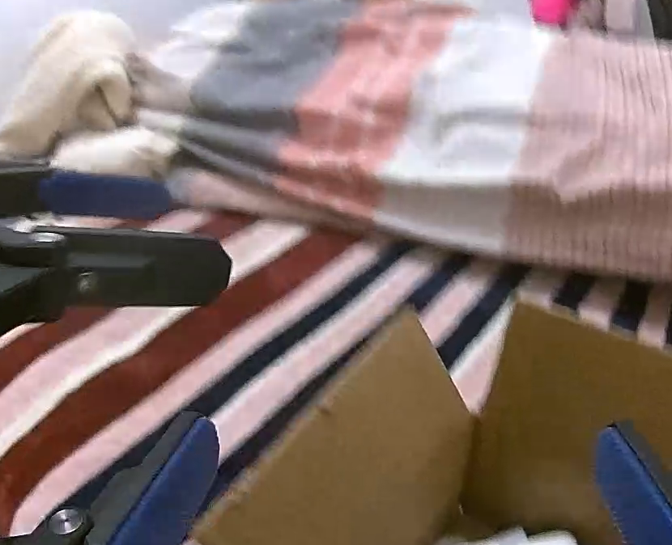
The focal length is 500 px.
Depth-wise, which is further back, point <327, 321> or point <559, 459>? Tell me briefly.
Probably point <327, 321>.
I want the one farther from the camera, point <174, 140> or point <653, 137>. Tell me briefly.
Point <174, 140>, by depth.
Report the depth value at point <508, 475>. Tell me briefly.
25.9 centimetres or so.
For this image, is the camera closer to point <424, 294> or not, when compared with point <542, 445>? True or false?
False.
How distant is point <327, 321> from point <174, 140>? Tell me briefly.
roughly 43.6 centimetres
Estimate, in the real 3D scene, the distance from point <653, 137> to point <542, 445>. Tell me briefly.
roughly 36.3 centimetres
